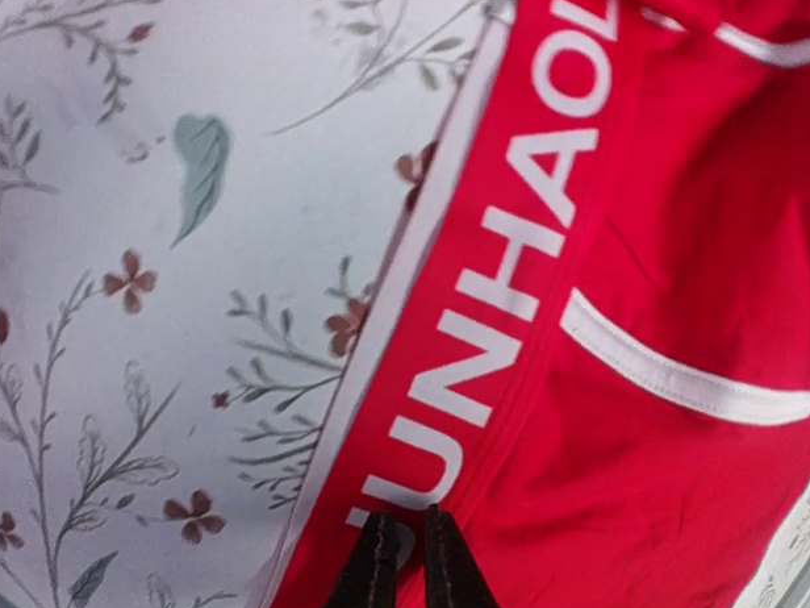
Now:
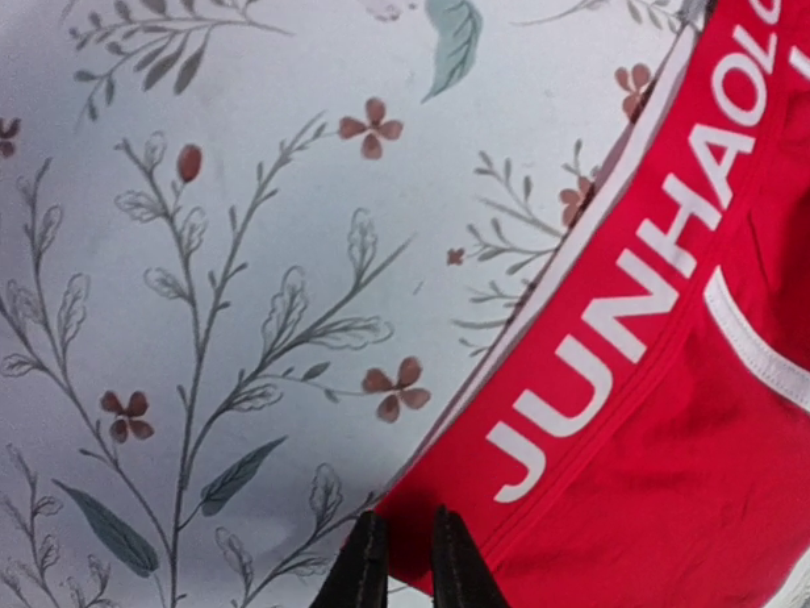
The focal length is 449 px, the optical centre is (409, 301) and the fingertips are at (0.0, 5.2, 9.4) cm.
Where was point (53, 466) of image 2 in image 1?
out of view
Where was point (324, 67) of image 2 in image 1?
[85, 224]
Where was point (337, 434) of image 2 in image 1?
[156, 551]
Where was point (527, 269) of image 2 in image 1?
[297, 404]
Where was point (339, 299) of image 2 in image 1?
[129, 442]
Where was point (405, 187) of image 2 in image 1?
[165, 338]
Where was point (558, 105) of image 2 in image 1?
[318, 221]
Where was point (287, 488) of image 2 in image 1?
[130, 592]
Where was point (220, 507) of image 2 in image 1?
[85, 603]
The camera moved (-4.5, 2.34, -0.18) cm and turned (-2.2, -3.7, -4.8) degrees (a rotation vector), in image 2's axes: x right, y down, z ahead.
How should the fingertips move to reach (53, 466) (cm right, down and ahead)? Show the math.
Same point in image 1: out of view, so can't triangulate
Depth ≈ 8.4 cm
Right of the camera ≈ -9.1 cm
Down from the camera ≈ 4.2 cm
From the fingertips = (right, down, depth) - fingertips = (-9.1, 4.2, 8.4) - (0.0, 5.2, 9.4) = (-9.1, -1.0, -1.0) cm
Would the fingertips close on that exact spot? no
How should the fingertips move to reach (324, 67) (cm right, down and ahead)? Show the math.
Same point in image 1: (85, 224)
Lens distortion: too large to triangulate
Depth ≈ 8.4 cm
Right of the camera ≈ -1.8 cm
Down from the camera ≈ -4.9 cm
From the fingertips = (right, down, depth) - fingertips = (-1.8, -4.9, 8.4) - (0.0, 5.2, 9.4) = (-1.8, -10.1, -1.0) cm
Would the fingertips close on that exact spot? no
